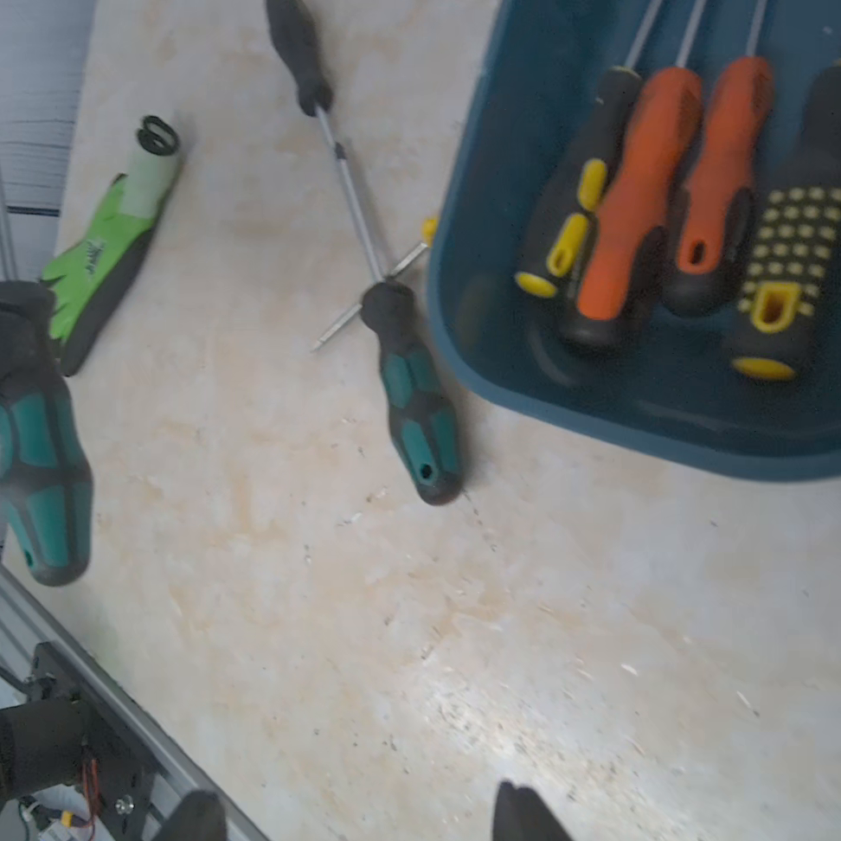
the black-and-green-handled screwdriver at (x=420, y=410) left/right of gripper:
Right.
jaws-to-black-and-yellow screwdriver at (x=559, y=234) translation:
Right by 8 cm / up by 6 cm / forward by 18 cm.
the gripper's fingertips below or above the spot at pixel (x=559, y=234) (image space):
Below.
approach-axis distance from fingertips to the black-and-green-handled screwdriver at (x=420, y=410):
18 cm.
